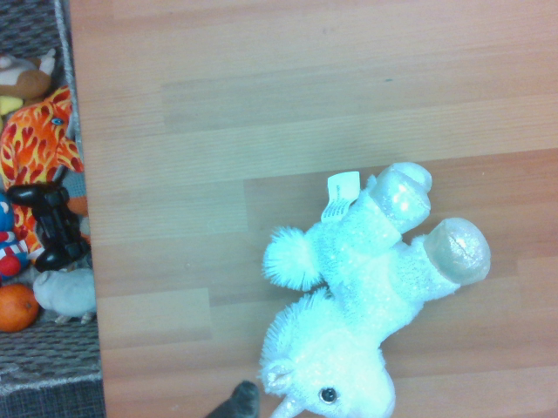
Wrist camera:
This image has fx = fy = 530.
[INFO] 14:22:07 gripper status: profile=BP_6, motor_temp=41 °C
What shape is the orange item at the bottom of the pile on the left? It is round, like a ball.
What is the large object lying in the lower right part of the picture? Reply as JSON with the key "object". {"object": "plush unicorn toy"}
For my depth test, please say which of point (11, 236) and the white tag at (340, 194) is the farther object. point (11, 236)
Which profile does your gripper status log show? The log shows the profile BP_6.
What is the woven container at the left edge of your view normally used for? Storing things
